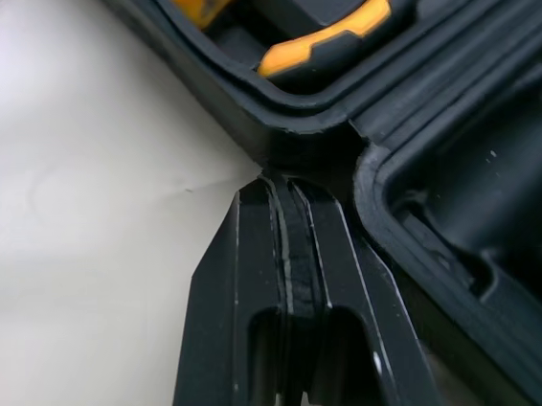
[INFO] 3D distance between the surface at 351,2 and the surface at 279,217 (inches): 2.7
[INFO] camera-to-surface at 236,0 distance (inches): 4.5
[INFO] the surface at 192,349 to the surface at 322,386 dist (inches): 0.9
